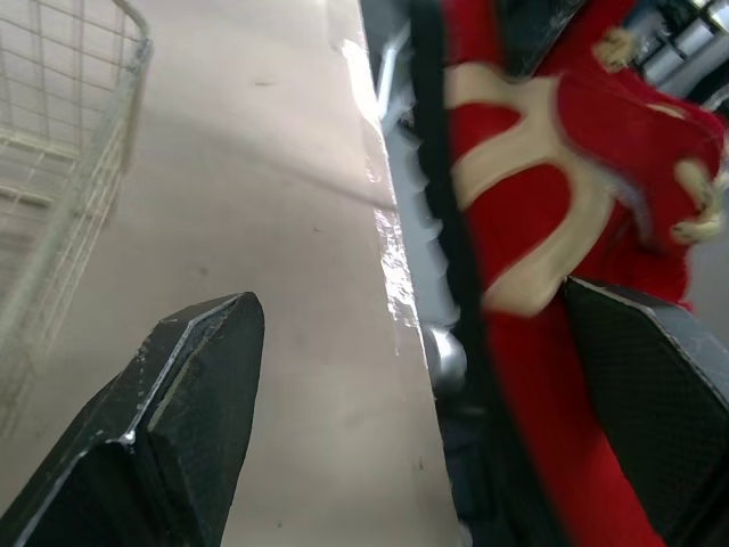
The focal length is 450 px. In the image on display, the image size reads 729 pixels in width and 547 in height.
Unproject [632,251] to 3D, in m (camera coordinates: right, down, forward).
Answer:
(0.057, -0.005, 0.096)

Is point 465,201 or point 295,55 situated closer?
point 465,201

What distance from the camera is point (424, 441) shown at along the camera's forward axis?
0.23m

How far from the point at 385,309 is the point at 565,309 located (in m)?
0.18

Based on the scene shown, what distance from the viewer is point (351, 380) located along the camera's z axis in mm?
233

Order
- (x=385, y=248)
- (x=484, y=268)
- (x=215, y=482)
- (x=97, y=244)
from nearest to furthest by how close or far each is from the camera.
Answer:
(x=215, y=482) < (x=484, y=268) < (x=97, y=244) < (x=385, y=248)

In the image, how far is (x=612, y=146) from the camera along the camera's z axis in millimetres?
104

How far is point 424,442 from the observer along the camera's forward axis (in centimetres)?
23.3

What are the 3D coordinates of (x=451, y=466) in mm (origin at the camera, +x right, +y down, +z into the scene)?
(44, 101, 234)

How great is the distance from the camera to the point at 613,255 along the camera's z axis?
9.5 centimetres

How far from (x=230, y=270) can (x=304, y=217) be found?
0.216 feet

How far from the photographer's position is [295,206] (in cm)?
28.2

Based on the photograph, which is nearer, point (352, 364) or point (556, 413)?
point (556, 413)

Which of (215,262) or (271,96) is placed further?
(271,96)

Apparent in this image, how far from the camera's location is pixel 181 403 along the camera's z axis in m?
0.06

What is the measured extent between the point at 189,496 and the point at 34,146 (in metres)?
0.21

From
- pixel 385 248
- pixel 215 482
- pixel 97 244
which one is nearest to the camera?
pixel 215 482

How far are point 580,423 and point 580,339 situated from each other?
20 millimetres

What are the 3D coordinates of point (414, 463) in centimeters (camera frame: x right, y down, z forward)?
(2.3, 9.5, 22.4)

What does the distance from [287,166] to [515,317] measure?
24.0cm

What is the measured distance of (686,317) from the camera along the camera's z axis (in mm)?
70

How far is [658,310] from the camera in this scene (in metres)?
0.07

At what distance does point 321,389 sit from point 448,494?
0.08 metres
